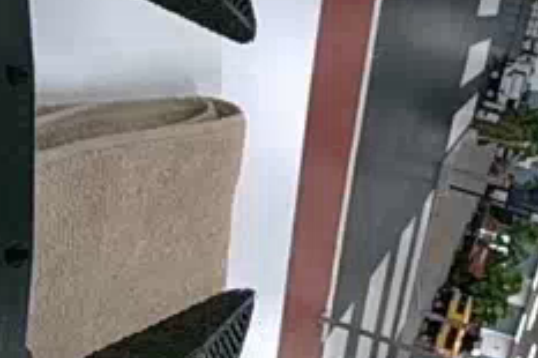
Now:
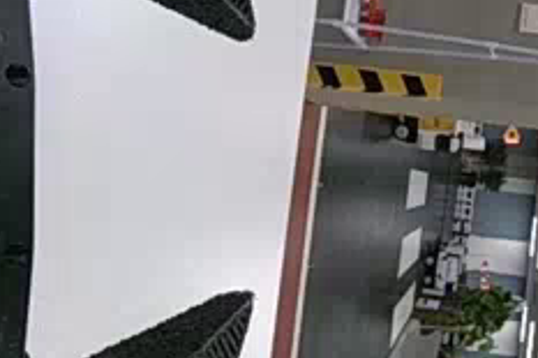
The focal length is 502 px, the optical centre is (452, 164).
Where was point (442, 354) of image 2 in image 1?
[494, 166]
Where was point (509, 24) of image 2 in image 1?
out of view
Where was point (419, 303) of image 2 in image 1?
[478, 114]
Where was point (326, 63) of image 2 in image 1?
out of view
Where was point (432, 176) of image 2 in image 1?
out of view
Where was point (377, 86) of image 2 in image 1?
out of view
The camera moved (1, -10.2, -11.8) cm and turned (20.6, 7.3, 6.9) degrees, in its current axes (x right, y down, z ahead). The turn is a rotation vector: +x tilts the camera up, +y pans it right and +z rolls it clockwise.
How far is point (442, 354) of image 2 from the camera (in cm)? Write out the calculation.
Same point in image 1: (494, 166)
Lens distortion: small
Without the rotation = (494, 166) rotated by (-20.6, -7.3, -6.9) degrees = (441, 353)
Parallax in x = 441 − 442 = -1 px, too small to triangulate
Depth ≈ 920.4 cm
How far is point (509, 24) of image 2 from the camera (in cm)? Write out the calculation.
Same point in image 1: out of view, so can't triangulate
Depth ≈ 211.3 cm
